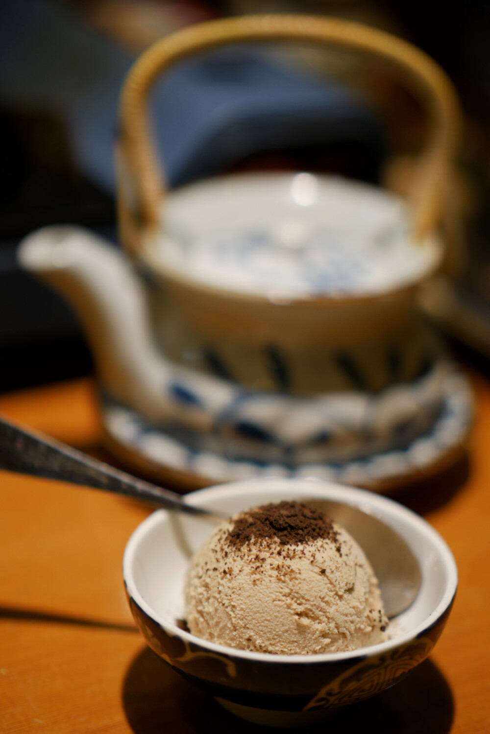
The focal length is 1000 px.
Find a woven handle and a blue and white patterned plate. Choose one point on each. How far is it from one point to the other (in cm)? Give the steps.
Woven handle: pixel (276, 26), depth ~ 39.9 cm
Blue and white patterned plate: pixel (339, 471), depth ~ 38.7 cm
Gap in the image plane ~ 17.7 cm
Depth gap = 39.9 - 38.7 = 1.2 cm
Total distance = sqrt(gap in the image plane**2 + depth gap**2) = sqrt(17.7**2 + 1.2**2) = 17.7 cm
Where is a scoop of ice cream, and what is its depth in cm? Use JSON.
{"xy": [283, 584], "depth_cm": 29.6}
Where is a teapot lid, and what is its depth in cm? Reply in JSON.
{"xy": [291, 238], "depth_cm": 41.2}
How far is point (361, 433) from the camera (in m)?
0.391
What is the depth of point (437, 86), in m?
0.407
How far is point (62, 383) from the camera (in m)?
0.490
